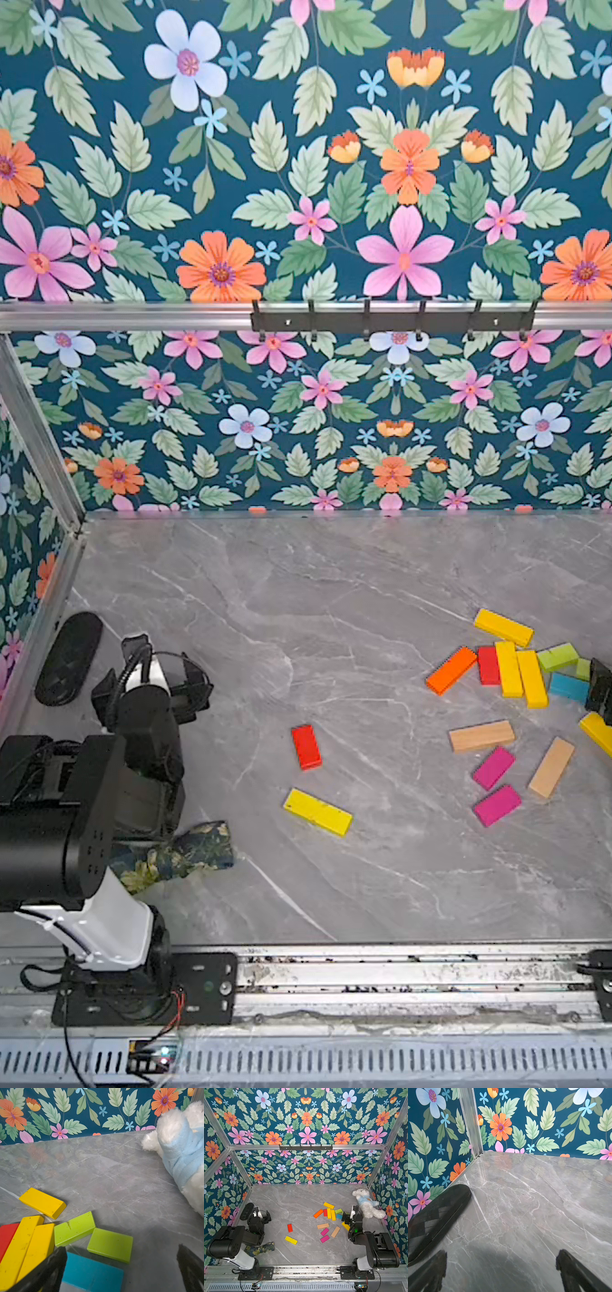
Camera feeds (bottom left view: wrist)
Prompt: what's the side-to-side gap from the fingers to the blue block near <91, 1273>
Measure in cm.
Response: 3.2 left

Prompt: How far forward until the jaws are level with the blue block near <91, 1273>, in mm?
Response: 20

